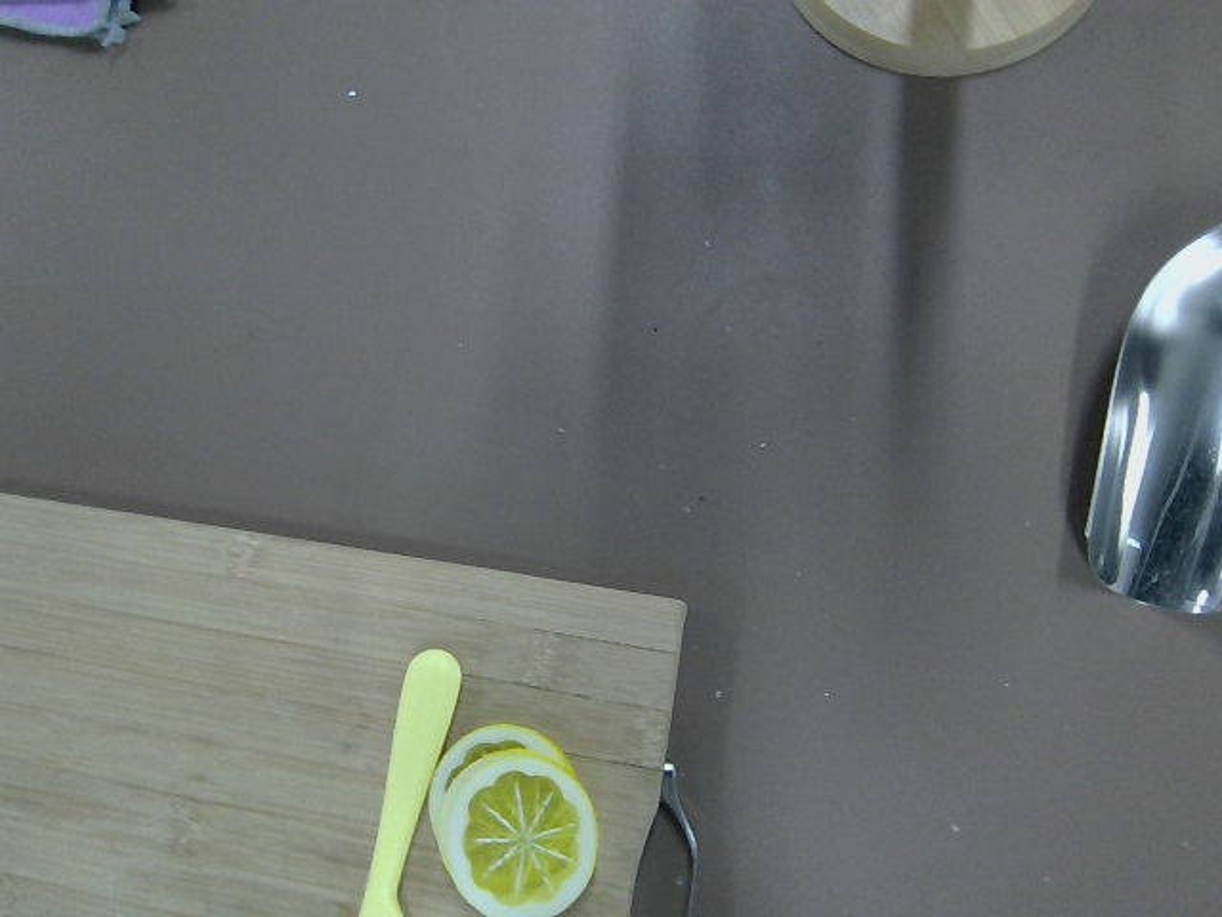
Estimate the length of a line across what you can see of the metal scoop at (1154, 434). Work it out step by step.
Real size ≈ 12.3 cm
Edge pixels: (1154, 277), (1154, 604)
Size in the image = 604 - 277 = 327 px
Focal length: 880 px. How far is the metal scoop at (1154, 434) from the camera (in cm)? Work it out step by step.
Distance = focal length · real size / size in the image = 880 · 12.3 / 327 = 33.1 cm
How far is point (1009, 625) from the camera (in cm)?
35.1
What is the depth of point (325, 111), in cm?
41.4
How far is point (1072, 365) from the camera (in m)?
0.36
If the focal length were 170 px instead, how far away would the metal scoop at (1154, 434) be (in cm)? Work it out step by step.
Distance = focal length · real size / size in the image = 170 · 12.3 / 327 = 6.4 cm
